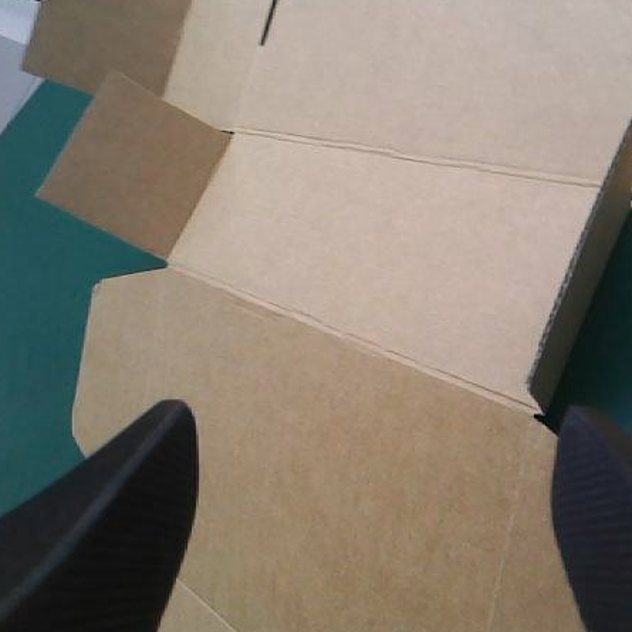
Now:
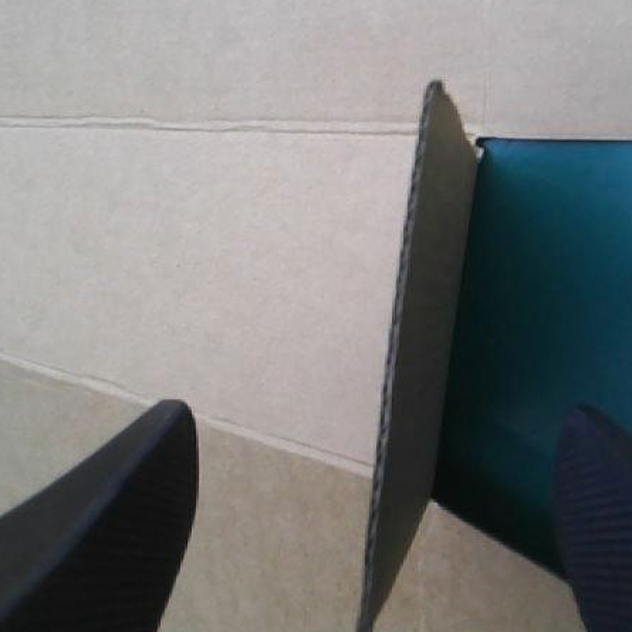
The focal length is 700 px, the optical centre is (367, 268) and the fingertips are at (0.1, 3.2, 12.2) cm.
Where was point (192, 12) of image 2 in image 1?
[448, 88]
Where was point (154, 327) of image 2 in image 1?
[357, 284]
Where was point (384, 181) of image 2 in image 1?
[558, 212]
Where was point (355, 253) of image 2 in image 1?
[524, 255]
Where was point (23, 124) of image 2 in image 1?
[294, 140]
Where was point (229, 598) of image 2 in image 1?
[353, 497]
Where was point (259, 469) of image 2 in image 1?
[412, 391]
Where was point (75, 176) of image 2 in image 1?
[325, 179]
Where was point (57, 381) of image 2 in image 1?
[269, 311]
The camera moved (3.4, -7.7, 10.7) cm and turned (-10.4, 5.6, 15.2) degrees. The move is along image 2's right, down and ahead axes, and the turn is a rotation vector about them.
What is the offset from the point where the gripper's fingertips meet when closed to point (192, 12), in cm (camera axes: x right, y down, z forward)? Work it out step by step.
In image 1: (448, 88)
Lens distortion: small
Corrected for the turn = (448, 88) rotated by (10.4, -5.6, -15.2) degrees = (312, -61)
Parallax in x = 312 - 192 = 120 px
Pixels from centre = 312 - 367 = -55 px
Depth = (focal length · move right - pixels from centre · move ahead) / parallax = (700 · 3.4 - (-55) · 10.7) / 120 = (2380 - (-588.5)) / 120 = 2968.5 / 120 = 24.7 cm
Right of the camera = (x - centre x) · depth / focal length = (192 - 367) · 24.7 / 700 = -6.2 cm
Down from the camera = (y - centre y) · depth / focal length = (12 - 268) · 24.7 / 700 = -9.0 cm
Offset = (right, down, depth) - fingertips = (-6.2, -9.0, 24.7) - (0.1, 3.2, 12.2) = (-6.3, -12.2, 12.5) cm
Is that point where the fingertips would close? no
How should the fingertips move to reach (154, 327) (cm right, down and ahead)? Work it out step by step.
In image 1: (357, 284)
Lens distortion: small
Corrected for the turn = (357, 284) rotated by (10.4, -5.6, -15.2) degrees = (276, 168)
Parallax in y = 168 - 327 = -159 px
Pixels from centre = 168 - 268 = -100 px
Depth = (focal length · move down - pixels from centre · move ahead) / parallax = (700 · (-7.7) - (-100) · 10.7) / (-159) = (-5390 - (-1070)) / (-159) = -4320 / (-159) = 27.2 cm
Right of the camera = (x - centre x) · depth / focal length = (154 - 367) · 27.2 / 700 = -8.3 cm
Down from the camera = (y - centre y) · depth / focal length = (327 - 268) · 27.2 / 700 = 2.3 cm
Offset = (right, down, depth) - fingertips = (-8.3, 2.3, 27.2) - (0.1, 3.2, 12.2) = (-8.4, -0.9, 15.0) cm
Is that point where the fingertips would close? no
